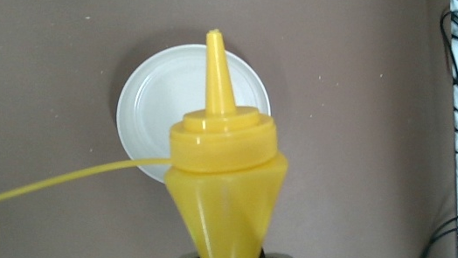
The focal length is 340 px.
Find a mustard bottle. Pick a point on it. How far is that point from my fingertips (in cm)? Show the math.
Where the fingertips would meet: at (241, 241), depth: about 16.4 cm
Mustard bottle: at (223, 179), depth: about 10.6 cm
Forward = object depth - fingertip depth = 10.6 - 16.4 = -5.8 cm
Right of the fingertips: about -0.2 cm
Down from the fingertips: about -4.0 cm
Straight-line distance = sqrt(forward^2 + right^2 + down^2) = sqrt((-5.8)^2 + (-0.2)^2 + (-4.0)^2) = 7.0 cm
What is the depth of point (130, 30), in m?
0.409
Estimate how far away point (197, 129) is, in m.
0.110
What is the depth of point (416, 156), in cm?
58.6
